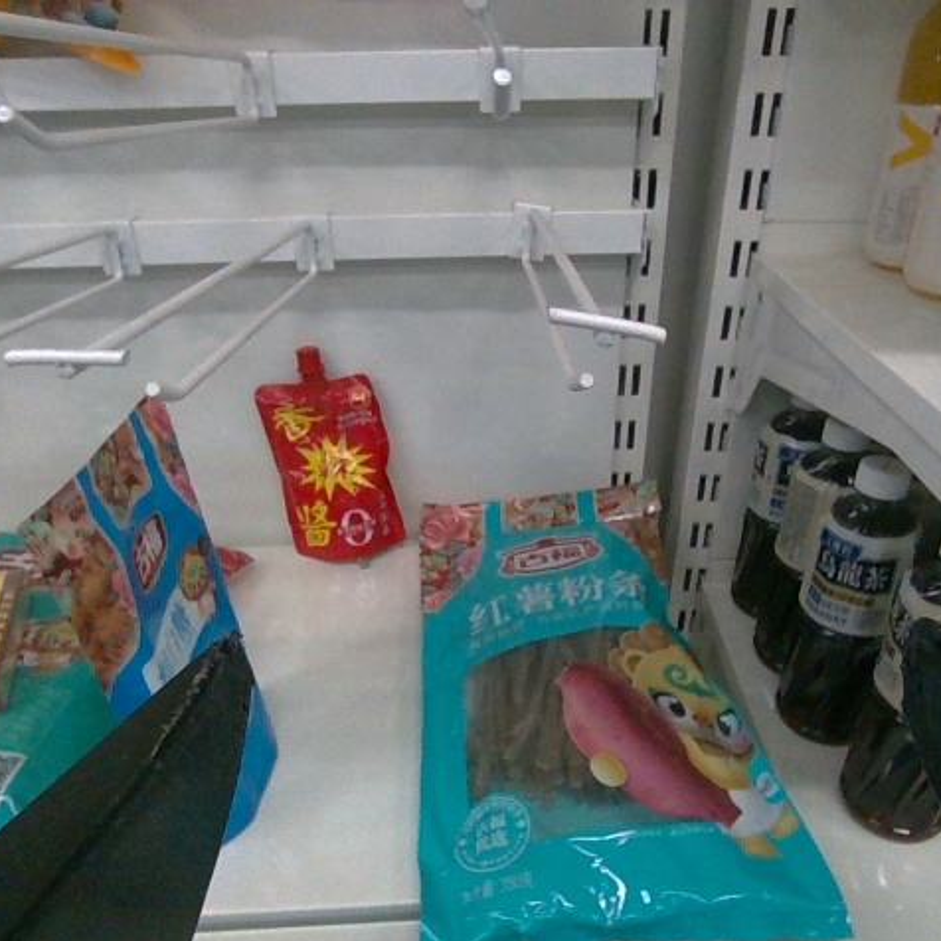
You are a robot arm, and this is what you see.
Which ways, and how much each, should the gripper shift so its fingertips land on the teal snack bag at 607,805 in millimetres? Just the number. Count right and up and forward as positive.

[+48, -273, +193]

